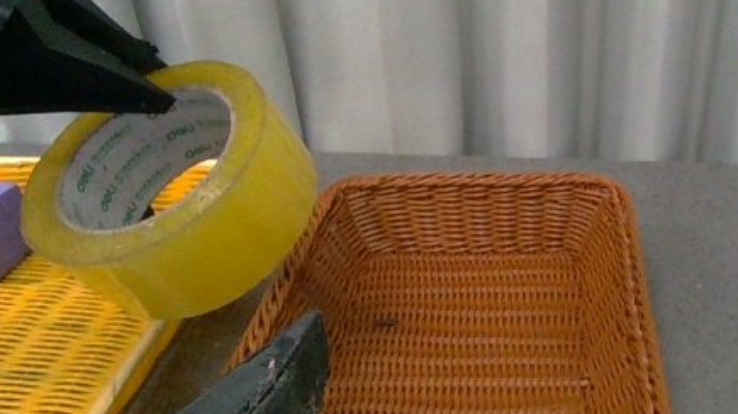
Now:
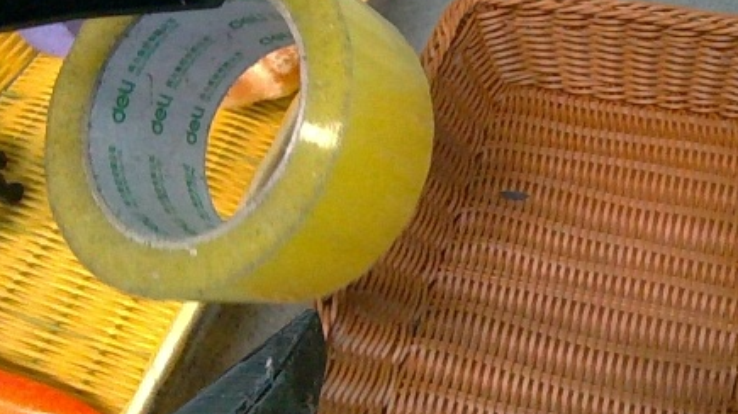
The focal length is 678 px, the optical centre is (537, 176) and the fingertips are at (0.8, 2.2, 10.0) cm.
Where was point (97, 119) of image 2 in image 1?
[68, 183]
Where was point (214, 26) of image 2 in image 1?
[156, 136]
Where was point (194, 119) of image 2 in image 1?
[129, 211]
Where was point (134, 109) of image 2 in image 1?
[91, 187]
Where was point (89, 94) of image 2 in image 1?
[63, 168]
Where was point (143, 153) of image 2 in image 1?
[94, 217]
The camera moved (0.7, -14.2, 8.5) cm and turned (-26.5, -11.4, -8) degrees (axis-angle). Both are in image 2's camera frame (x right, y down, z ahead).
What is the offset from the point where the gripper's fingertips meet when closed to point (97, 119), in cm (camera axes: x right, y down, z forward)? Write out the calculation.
Same point in image 1: (68, 183)
Lens distortion: small
Without the rotation = (68, 183) rotated by (26.5, 11.4, 8) degrees = (228, -195)
Shift in y = -195 − 119 = -314 px
Pixels from centre = -195 − 176 = -371 px
Depth = (focal length × move down − pixels from centre × move ahead) / shift = (678 × (-14.2) − (-371) × 8.5) / (-314) = (-9627.6 − (-3153.5)) / (-314) = -6474.1 / (-314) = 20.6 cm
Right of the camera = (x − centre x) × depth / focal length = (97 − 537) × 20.6 / 678 = -13.4 cm
Down from the camera = (y − centre y) × depth / focal length = (119 − 176) × 20.6 / 678 = -1.7 cm
From the fingertips = (right, down, depth) − fingertips = (-13.4, -1.7, 20.6) − (0.8, 2.2, 10.0) = (-14.2, -3.9, 10.6) cm
Would closing now pinch that exact spot? no
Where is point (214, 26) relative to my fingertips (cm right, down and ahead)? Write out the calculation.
Same point in image 1: (156, 136)
Lens distortion: small
Without the rotation = (156, 136) rotated by (26.5, 11.4, 8) degrees = (307, -244)
Shift in y = -244 − 26 = -270 px
Pixels from centre = -244 − 176 = -420 px
Depth = (focal length × move down − pixels from centre × move ahead) / shift = (678 × (-14.2) − (-420) × 8.5) / (-270) = (-9627.6 − (-3570)) / (-270) = -6057.6 / (-270) = 22.4 cm
Right of the camera = (x − centre x) × depth / focal length = (214 − 537) × 22.4 / 678 = -10.7 cm
Down from the camera = (y − centre y) × depth / focal length = (26 − 176) × 22.4 / 678 = -5.0 cm
From the fingertips = (right, down, depth) − fingertips = (-10.7, -5.0, 22.4) − (0.8, 2.2, 10.0) = (-11.5, -7.2, 12.4) cm
Would closing now pinch that exact spot? no
